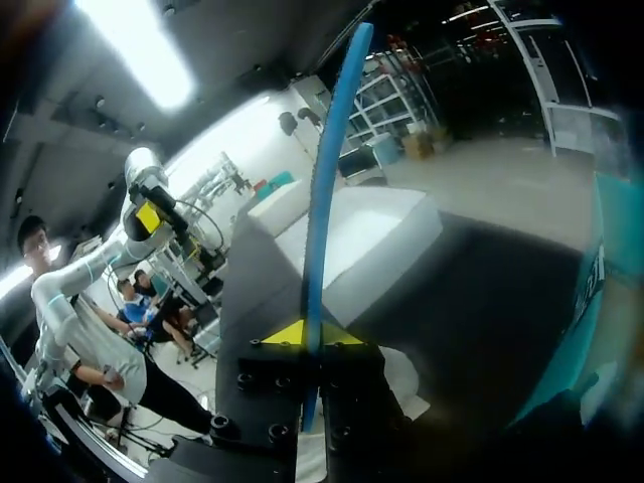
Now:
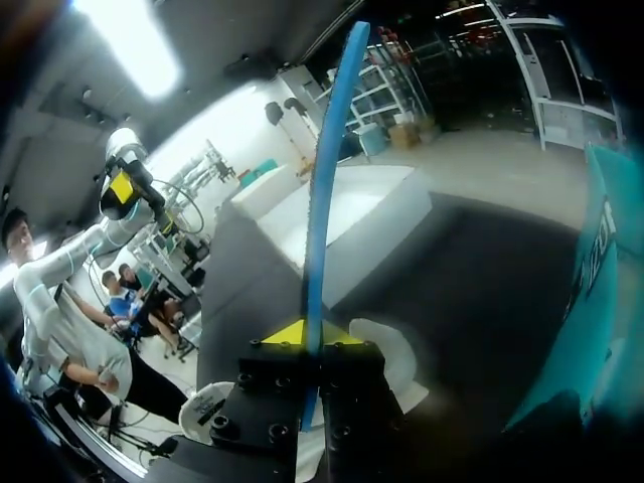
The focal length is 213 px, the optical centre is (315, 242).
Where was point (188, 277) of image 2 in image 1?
[203, 285]
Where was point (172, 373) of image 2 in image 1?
[184, 379]
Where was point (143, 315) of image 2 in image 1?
[157, 321]
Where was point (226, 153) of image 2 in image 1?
[242, 165]
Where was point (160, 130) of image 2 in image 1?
[175, 140]
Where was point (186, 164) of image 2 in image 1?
[202, 176]
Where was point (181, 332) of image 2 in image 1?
[195, 339]
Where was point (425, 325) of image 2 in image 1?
[430, 344]
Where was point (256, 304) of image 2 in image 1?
[274, 319]
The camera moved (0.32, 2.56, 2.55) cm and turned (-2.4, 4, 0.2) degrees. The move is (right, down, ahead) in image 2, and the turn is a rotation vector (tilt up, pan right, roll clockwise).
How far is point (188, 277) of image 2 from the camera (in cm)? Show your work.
Match in image 1: (203, 285)
Lens distortion: too large to triangulate
Estimated depth ≈ 209.2 cm
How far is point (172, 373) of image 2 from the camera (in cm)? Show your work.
Match in image 1: (184, 379)
Lens distortion: too large to triangulate
Estimated depth ≈ 167.5 cm
